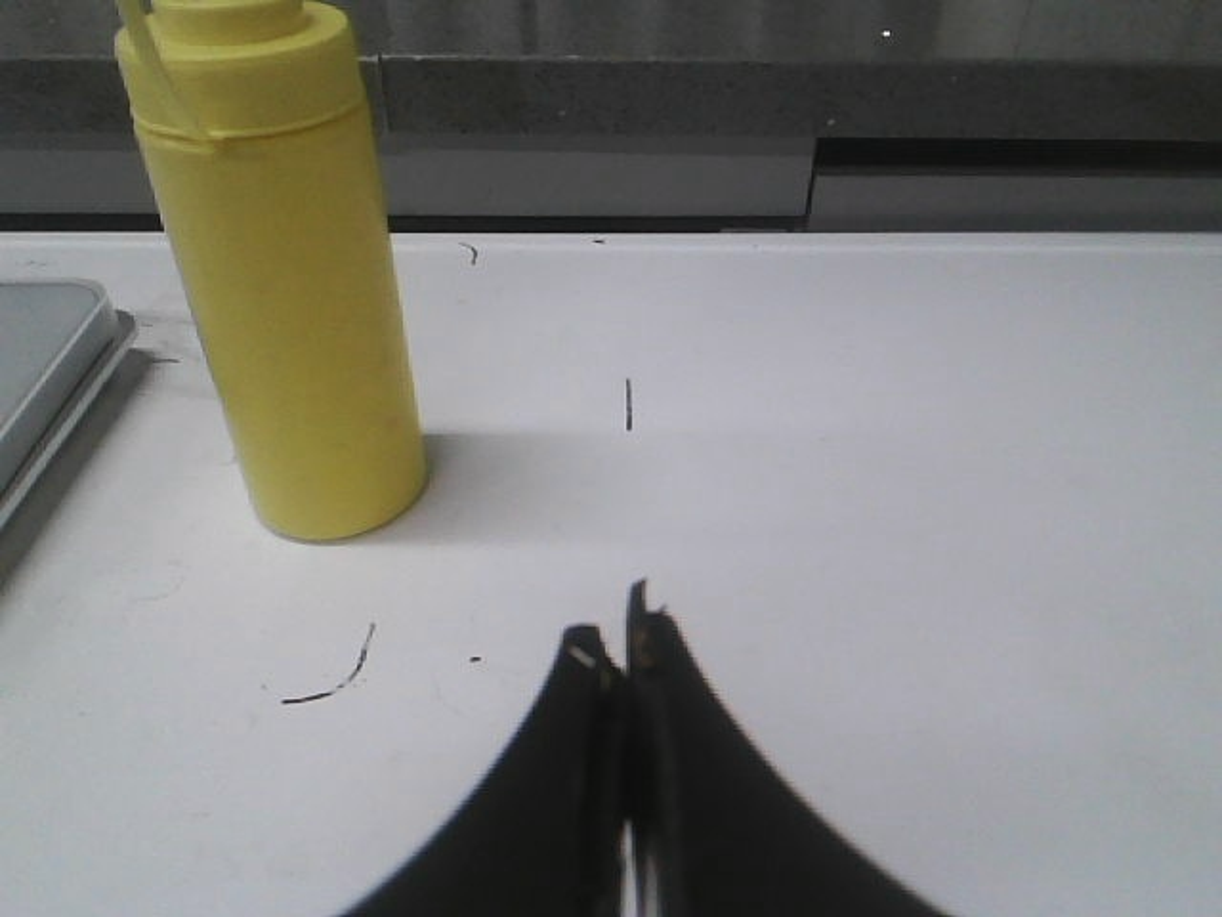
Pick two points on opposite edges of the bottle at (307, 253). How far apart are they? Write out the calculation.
True size: about 6.0 cm
Edges: (181, 280), (390, 237)
Apparent size = sqrt((390 - 181)^2 + (280 - 237)^2) = 213 px
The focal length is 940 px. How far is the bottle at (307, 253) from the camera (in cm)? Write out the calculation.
Distance from the camera = focal length * true size / apparent size = 940 * 6.0 / 213 = 26.5 cm
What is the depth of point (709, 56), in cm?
47.2
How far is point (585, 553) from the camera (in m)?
0.326
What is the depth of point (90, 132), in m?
0.488
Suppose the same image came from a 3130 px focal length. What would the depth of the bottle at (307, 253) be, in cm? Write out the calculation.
Distance from the camera = focal length * true size / apparent size = 3130 * 6.0 / 213 = 88.2 cm
